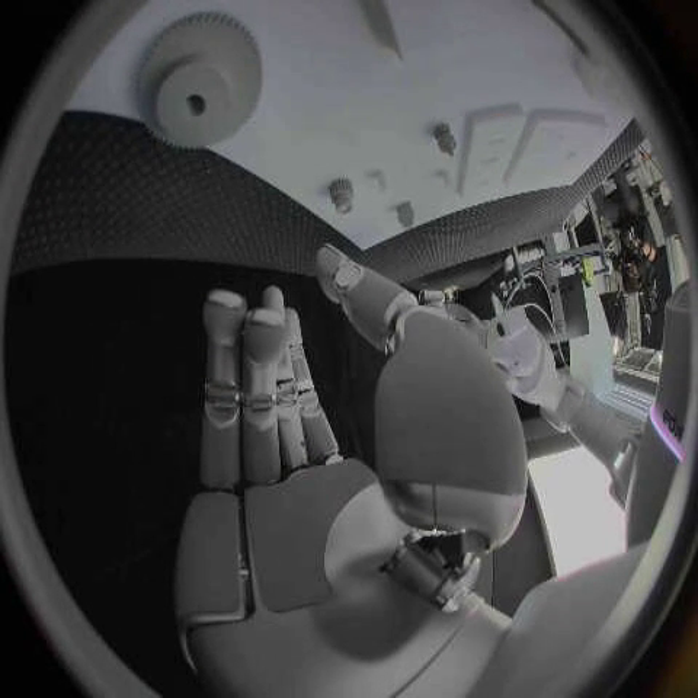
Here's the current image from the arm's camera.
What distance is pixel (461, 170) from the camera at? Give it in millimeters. 150 mm
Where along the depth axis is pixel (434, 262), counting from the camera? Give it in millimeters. 527 mm
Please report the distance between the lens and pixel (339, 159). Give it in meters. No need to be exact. 0.13 m
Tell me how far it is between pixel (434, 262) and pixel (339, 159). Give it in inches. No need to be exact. 19 in
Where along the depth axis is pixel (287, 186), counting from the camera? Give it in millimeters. 143 mm
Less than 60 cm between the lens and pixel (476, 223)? Yes
